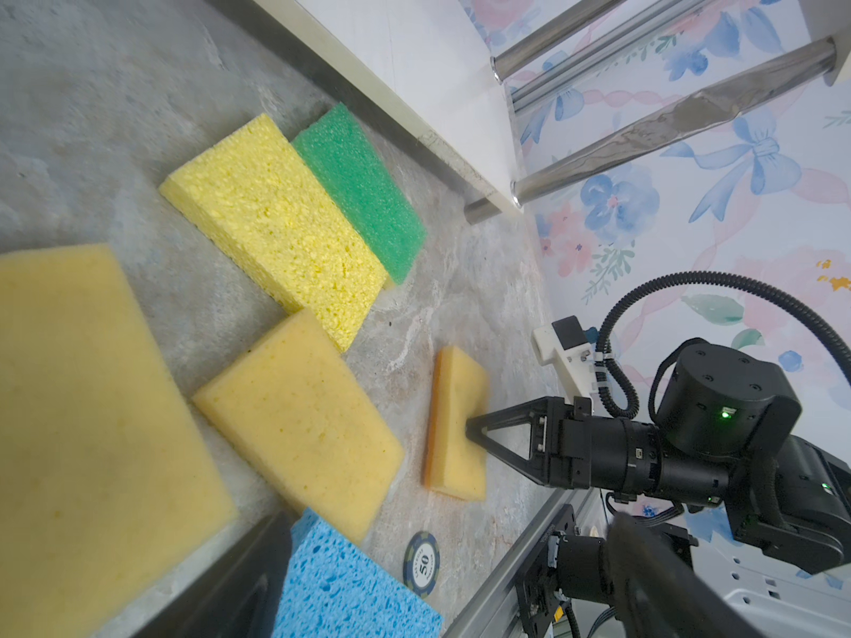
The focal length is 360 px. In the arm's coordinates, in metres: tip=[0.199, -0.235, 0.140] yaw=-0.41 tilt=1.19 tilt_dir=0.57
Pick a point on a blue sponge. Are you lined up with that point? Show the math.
Blue sponge: pixel (344, 596)
Going straight down, the gripper lands at: (231, 522)
Error right in the picture ≈ 0.057 m
Error up in the picture ≈ -0.034 m
Picture right, in the arm's axes = (cos(yaw), sin(yaw)) = (cos(-0.41), sin(-0.41)) = (0.917, -0.399)
Picture up, in the arm's axes = (-sin(yaw), cos(yaw)) = (0.399, 0.917)
Move = error right * picture right + error up * picture up = 0.057 * (0.917, -0.399) + (-0.034) * (0.399, 0.917) = (0.039, -0.054) m
New position = tip + move = (0.199, -0.235) + (0.039, -0.054) = (0.238, -0.289) m
Distance to move = sqrt(0.039^2 + (-0.054)^2) = 0.067 m
Lined up (within 0.02 m)? 0.067 >= 0.02, so no
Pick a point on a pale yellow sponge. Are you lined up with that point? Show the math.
Pale yellow sponge: pixel (248, 191)
Going straight down, the gripper lands at: (231, 522)
Error right in the picture ≈ -0.025 m (measured in the arm's xy plane; from this camera angle, the point appears right of the landing spot)
Error up in the picture ≈ 0.152 m
Picture right, in the arm's axes = (cos(yaw), sin(yaw)) = (cos(-0.41), sin(-0.41)) = (0.917, -0.399)
Picture up, in the arm's axes = (-sin(yaw), cos(yaw)) = (0.399, 0.917)
Move = error right * picture right + error up * picture up = -0.025 * (0.917, -0.399) + 0.152 * (0.399, 0.917) = (0.038, 0.149) m
New position = tip + move = (0.199, -0.235) + (0.038, 0.149) = (0.237, -0.086) m
Distance to move = sqrt(0.038^2 + 0.149^2) = 0.154 m
Lined up (within 0.02 m)? 0.154 >= 0.02, so no
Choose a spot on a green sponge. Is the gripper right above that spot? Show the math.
Green sponge: pixel (333, 147)
Going straight down, the gripper lands at: (231, 522)
Error right in the picture ≈ 0.017 m
Error up in the picture ≈ 0.218 m
Picture right, in the arm's axes = (cos(yaw), sin(yaw)) = (cos(-0.41), sin(-0.41)) = (0.917, -0.399)
Picture up, in the arm's axes = (-sin(yaw), cos(yaw)) = (0.399, 0.917)
Move = error right * picture right + error up * picture up = 0.017 * (0.917, -0.399) + 0.218 * (0.399, 0.917) = (0.103, 0.193) m
New position = tip + move = (0.199, -0.235) + (0.103, 0.193) = (0.302, -0.042) m
Distance to move = sqrt(0.103^2 + 0.193^2) = 0.219 m
Lined up (within 0.02 m)? 0.219 >= 0.02, so no
